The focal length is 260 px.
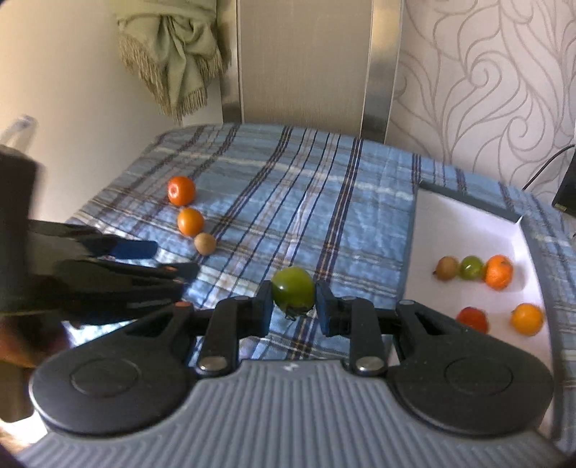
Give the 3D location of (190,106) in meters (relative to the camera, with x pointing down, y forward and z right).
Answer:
(-0.258, 0.528, -0.227)

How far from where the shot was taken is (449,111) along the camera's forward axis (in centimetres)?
46.6

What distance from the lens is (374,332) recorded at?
2.77 inches

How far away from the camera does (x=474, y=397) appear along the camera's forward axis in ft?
0.120

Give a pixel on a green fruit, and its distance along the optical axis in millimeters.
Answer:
(293, 292), 134 millimeters

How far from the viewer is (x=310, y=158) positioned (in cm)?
42.4

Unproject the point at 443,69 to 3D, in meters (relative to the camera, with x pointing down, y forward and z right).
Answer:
(-0.311, 0.419, 0.309)

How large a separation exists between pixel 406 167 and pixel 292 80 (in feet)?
0.981

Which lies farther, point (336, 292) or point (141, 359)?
point (336, 292)

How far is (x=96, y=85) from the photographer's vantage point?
0.392 metres

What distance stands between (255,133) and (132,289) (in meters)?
0.399

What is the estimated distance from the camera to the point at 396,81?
0.476 metres

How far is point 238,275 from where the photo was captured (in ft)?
0.814

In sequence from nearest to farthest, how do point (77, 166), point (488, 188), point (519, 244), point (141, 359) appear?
point (141, 359)
point (519, 244)
point (488, 188)
point (77, 166)

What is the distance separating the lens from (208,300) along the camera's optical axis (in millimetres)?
224

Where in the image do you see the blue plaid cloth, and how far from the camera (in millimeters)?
(288, 202), 339 millimeters

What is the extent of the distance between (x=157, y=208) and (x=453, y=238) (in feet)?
1.254

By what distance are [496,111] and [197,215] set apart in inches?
23.90

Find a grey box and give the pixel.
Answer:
(411, 252)
